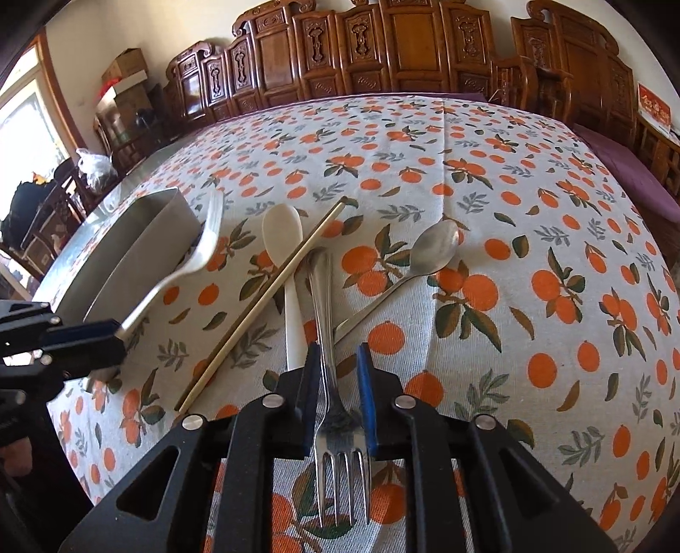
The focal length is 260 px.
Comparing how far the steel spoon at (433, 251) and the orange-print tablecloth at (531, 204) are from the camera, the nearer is the steel spoon.
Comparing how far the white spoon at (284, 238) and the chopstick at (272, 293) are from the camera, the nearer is the chopstick.
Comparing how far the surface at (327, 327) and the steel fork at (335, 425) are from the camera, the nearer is the steel fork at (335, 425).
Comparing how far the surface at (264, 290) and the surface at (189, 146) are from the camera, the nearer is the surface at (264, 290).
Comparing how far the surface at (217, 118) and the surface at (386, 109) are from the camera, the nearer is the surface at (386, 109).
